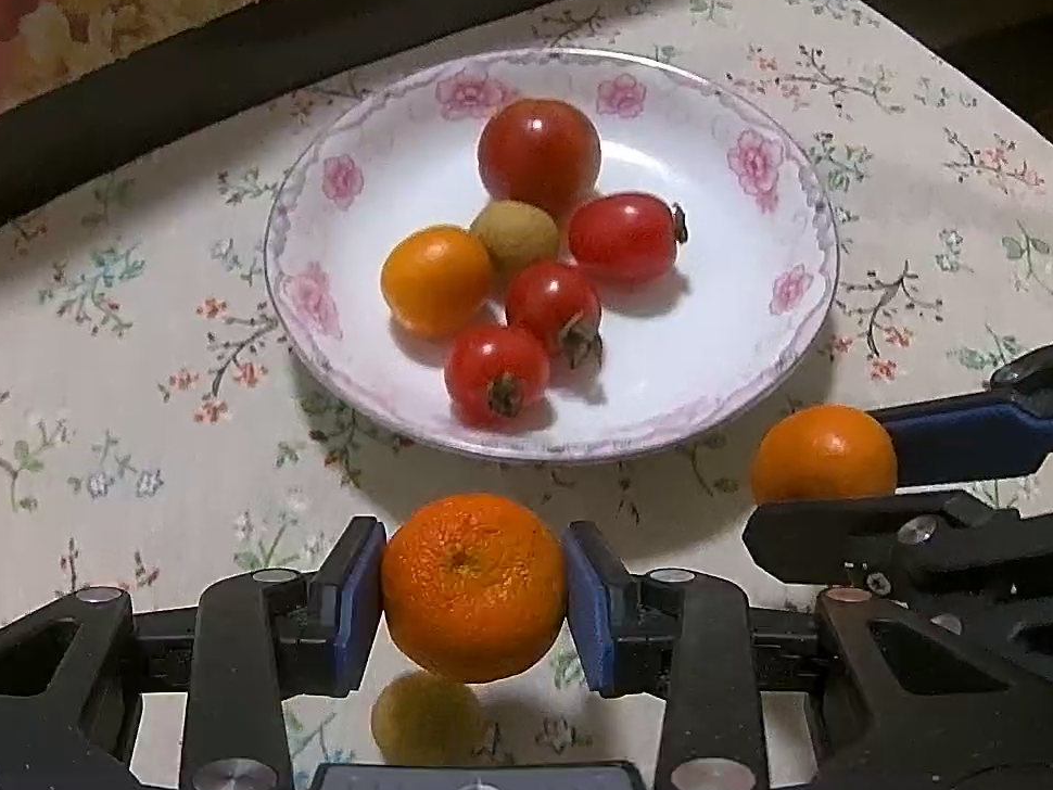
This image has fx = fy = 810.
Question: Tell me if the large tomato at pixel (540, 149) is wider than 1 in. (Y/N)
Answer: Y.

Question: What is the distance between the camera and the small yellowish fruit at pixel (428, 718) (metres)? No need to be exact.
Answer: Maybe 0.17 m.

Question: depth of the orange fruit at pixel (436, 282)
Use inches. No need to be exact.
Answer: It's roughly 9 in from the lens.

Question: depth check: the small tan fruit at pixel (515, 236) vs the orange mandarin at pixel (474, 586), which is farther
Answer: The small tan fruit is further away.

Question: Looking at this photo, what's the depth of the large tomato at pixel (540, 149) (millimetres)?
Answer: It's roughly 258 mm from the lens.

